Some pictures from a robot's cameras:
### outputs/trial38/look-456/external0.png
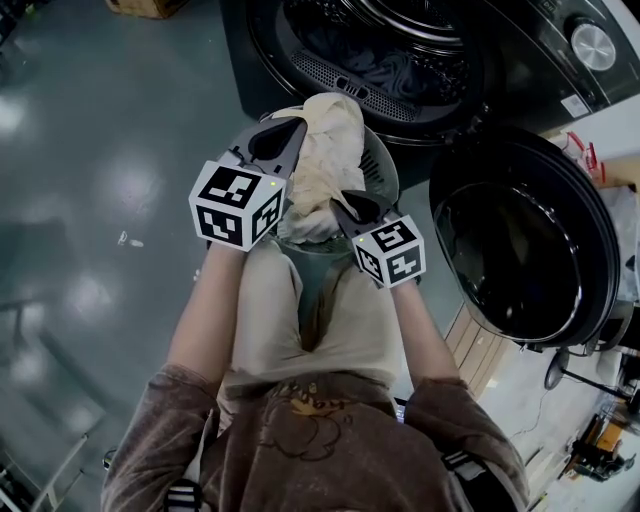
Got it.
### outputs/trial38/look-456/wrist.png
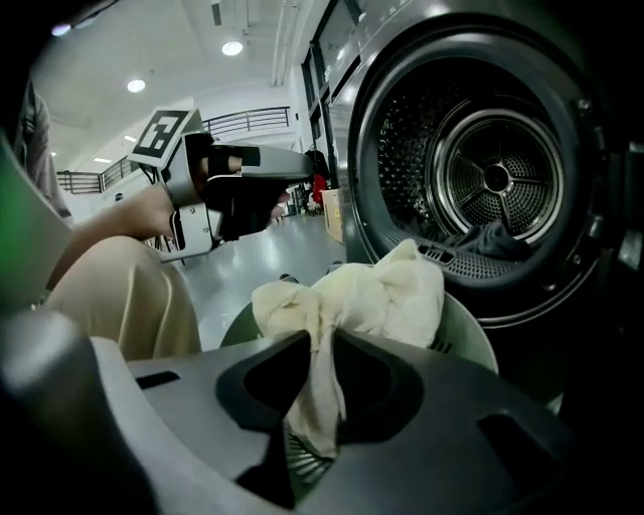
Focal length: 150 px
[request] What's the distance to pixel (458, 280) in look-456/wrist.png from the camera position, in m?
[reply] Roughly 0.187 meters from the viewpoint.
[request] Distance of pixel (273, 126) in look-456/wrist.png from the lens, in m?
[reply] It's 4.035 meters away.
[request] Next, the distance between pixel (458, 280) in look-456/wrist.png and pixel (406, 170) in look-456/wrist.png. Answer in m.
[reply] That's roughly 0.508 meters.
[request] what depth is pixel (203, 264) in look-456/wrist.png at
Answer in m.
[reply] It's about 1.380 meters away.
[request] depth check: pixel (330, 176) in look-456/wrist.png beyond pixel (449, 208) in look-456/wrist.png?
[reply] yes
